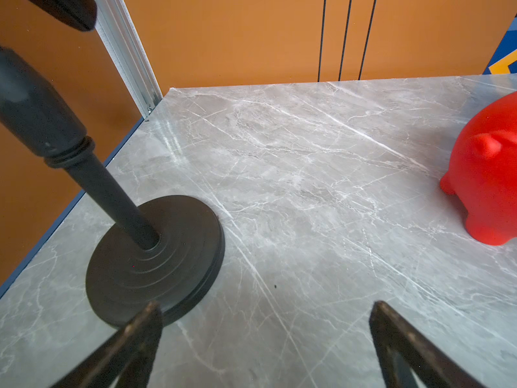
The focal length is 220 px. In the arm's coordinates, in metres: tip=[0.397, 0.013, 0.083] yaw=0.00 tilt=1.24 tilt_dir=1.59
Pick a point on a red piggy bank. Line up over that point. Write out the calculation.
Red piggy bank: pixel (514, 175)
Spot straight below the gripper: (274, 349)
Offset right in the image ≈ 0.159 m
Offset up in the image ≈ 0.072 m
Image right, in the arm's axes = (cos(yaw), sin(yaw)) = (cos(0.00), sin(0.00)) = (1.000, 0.000)
Image up, in the arm's axes = (-sin(yaw), cos(yaw)) = (0.000, 1.000)
Move = offset right × image right + offset up × image up = 0.159 × (1.000, 0.000) + 0.072 × (0.000, 1.000) = (0.159, 0.072) m
Goal = tip + move = (0.397, 0.013) + (0.159, 0.072) = (0.556, 0.085) m
Distance to move = √(0.159² + 0.072²) = 0.175 m
Lined up before the move (within 0.02 m)? 0.175 ≥ 0.02, so no
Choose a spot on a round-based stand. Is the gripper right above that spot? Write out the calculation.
Round-based stand: pixel (169, 274)
Spot straight below the gripper: (274, 349)
Offset right in the image ≈ -0.079 m
Offset up in the image ≈ 0.043 m
Image right, in the arm's axes = (cos(yaw), sin(yaw)) = (cos(0.00), sin(0.00)) = (1.000, 0.000)
Image up, in the arm's axes = (-sin(yaw), cos(yaw)) = (0.000, 1.000)
Move = offset right × image right + offset up × image up = -0.079 × (1.000, 0.000) + 0.043 × (0.000, 1.000) = (-0.079, 0.043) m
Goal = tip + move = (0.397, 0.013) + (-0.079, 0.043) = (0.318, 0.056) m
Distance to move = √((-0.079)² + 0.043²) = 0.090 m
Lined up (within 0.02 m)? 0.090 ≥ 0.02, so no
